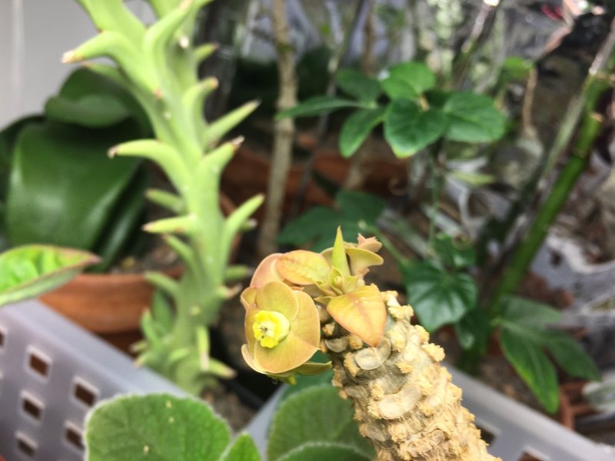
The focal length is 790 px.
- the terracotta pot located at <112, 299> depth: 388 millimetres
- est. length of the spine on succulent located at <157, 157>: 30 millimetres
- sensor-to-spine on succulent located at <157, 157> distance: 306 millimetres
- the yellow flower located at <279, 329> physical width: 24 millimetres
- width (the spine on succulent located at <157, 157>): 8 millimetres
- distance between the spine on succulent located at <157, 157> and the terracotta pot located at <112, 299>: 110 millimetres
